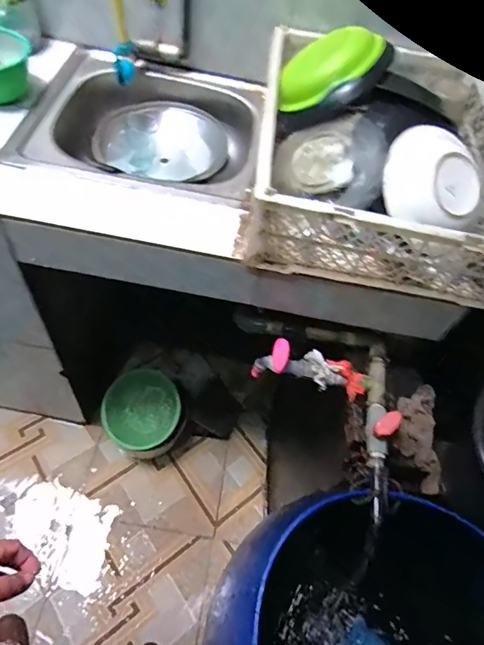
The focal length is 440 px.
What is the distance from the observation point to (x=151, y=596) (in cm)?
118.5

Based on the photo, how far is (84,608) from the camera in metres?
1.143

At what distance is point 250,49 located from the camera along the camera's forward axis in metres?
0.890

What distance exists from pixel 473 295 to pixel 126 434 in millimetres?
1020

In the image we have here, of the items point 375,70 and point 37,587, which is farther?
point 37,587

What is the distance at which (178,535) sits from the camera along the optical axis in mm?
1274

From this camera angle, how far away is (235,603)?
2.051 ft

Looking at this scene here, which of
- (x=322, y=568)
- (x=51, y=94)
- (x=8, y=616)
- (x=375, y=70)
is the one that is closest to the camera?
(x=375, y=70)

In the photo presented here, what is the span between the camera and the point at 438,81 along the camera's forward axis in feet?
2.782

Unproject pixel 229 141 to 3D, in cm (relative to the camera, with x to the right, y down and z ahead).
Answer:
(-2.4, -36.1, 87.5)

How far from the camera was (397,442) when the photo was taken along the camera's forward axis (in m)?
0.731

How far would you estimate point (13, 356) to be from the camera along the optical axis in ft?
3.463

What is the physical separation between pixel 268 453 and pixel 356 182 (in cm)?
99.9

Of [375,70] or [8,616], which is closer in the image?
[375,70]

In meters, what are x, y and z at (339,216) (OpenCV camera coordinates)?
(0.125, -0.135, 0.562)

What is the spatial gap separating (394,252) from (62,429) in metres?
1.179

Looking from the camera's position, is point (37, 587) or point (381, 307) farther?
point (37, 587)

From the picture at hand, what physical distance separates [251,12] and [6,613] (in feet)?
4.839

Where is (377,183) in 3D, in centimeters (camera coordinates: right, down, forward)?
(20.2, -20.7, 65.3)

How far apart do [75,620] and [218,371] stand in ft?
2.685

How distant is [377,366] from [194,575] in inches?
34.41

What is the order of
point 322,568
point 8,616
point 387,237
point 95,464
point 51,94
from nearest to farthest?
point 387,237 → point 322,568 → point 51,94 → point 8,616 → point 95,464

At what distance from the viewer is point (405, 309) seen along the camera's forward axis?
0.699 m
